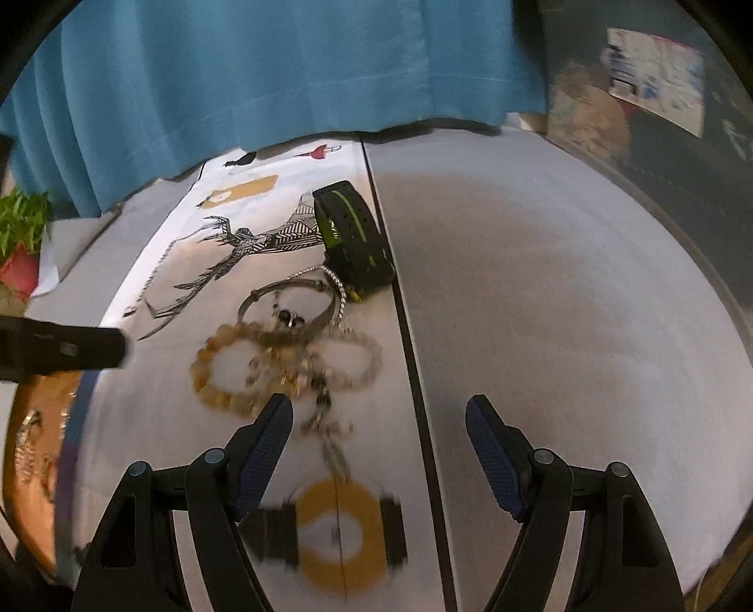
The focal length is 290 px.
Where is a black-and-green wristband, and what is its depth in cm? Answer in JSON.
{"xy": [351, 236], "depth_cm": 15.3}
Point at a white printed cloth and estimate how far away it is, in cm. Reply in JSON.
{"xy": [198, 264], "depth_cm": 24.0}
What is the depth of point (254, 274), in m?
0.21
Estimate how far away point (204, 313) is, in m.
0.19
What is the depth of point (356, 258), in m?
0.16
